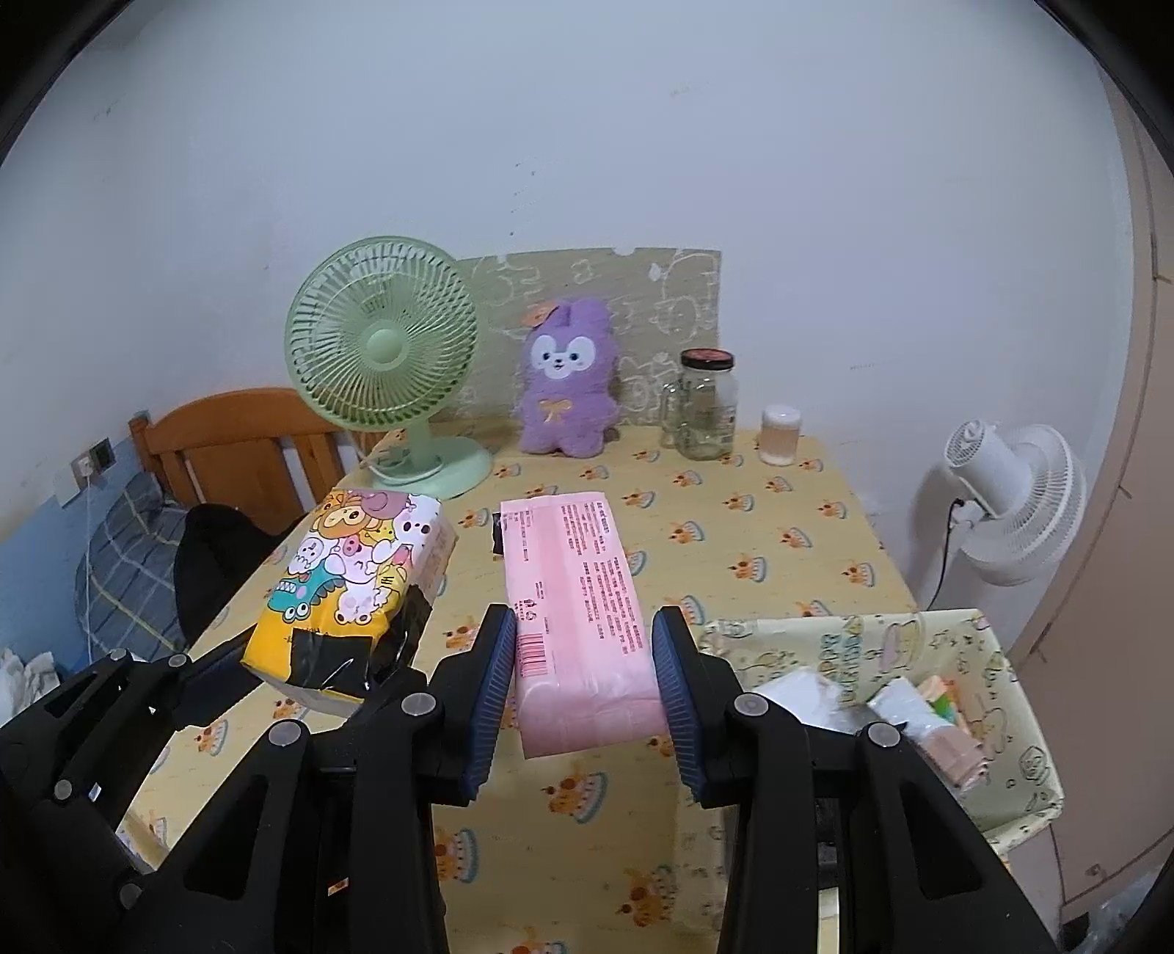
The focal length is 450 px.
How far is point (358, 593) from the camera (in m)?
0.12
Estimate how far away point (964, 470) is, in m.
0.51
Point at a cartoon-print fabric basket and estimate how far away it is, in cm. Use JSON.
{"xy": [862, 654], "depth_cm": 22.1}
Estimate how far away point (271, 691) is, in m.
0.30
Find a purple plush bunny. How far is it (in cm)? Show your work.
Location: (569, 409)
Edge pixels: (527, 377), (610, 378)
Size in pixels = √((610 − 527)² + (378 − 377)²) = 83 px
True size ≈ 11.4 cm
Depth = focal length × true size ÷ size in pixels = 450 × 11.4 ÷ 83 = 61.8 cm
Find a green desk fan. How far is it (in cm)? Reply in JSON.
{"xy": [381, 326], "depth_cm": 39.2}
